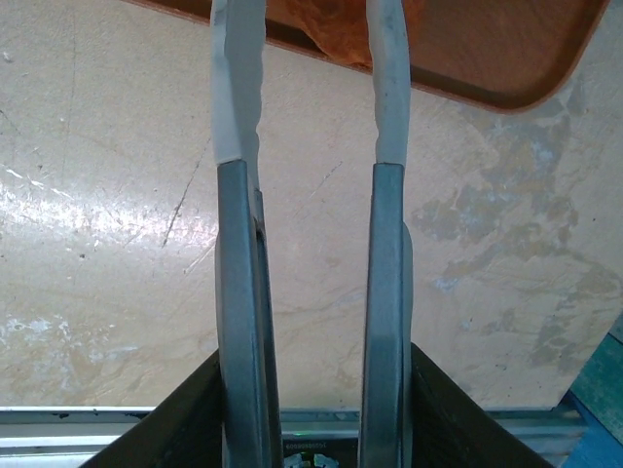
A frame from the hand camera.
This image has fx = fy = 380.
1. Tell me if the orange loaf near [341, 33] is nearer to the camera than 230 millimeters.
yes
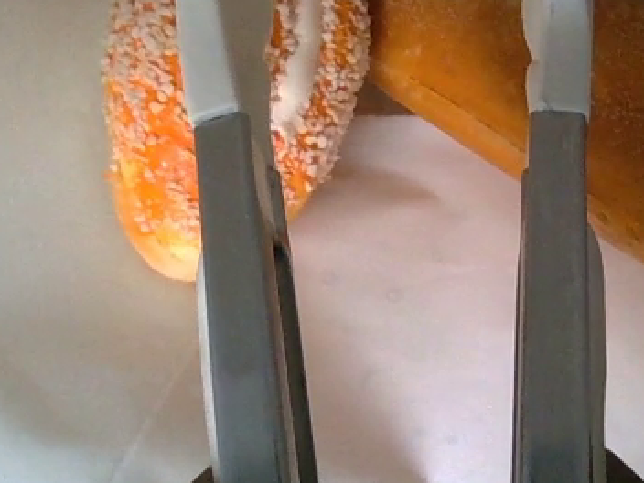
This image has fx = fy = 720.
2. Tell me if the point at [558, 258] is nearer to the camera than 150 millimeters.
yes
